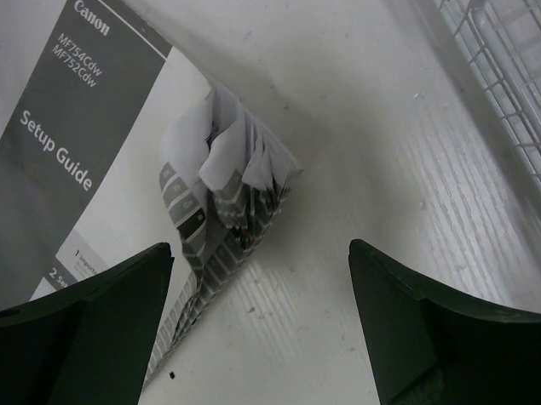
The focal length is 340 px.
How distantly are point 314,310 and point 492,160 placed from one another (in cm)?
11.1

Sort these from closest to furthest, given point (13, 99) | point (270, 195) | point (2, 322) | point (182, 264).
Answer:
point (2, 322) < point (270, 195) < point (182, 264) < point (13, 99)

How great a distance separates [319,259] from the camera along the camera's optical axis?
175mm

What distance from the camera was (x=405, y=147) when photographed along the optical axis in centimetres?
15.7

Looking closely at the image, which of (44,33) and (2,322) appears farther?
(44,33)

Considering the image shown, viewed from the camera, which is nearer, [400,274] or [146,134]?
[400,274]

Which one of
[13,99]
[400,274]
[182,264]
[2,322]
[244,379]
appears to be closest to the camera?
[2,322]

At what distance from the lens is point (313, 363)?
0.183 meters

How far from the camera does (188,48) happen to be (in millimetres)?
184

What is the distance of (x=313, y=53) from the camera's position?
6.47 inches

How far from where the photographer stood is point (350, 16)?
0.157 meters

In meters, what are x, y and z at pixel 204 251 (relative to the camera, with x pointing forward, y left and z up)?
(0.150, 0.029, -0.022)

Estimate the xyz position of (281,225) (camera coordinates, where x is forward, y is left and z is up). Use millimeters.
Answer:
(180, -6, -12)

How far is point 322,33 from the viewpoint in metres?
0.162

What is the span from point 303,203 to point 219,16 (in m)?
0.108

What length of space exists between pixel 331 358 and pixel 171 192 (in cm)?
12.2

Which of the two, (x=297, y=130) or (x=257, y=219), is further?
(x=297, y=130)

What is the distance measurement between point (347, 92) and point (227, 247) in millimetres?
93

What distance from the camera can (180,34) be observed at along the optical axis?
0.185 metres

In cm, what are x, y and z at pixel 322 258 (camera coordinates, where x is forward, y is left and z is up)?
(17.5, -2.7, -2.9)

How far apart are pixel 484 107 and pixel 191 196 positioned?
0.131 meters

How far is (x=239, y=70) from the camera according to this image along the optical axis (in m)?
0.177

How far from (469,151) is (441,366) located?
11.1cm
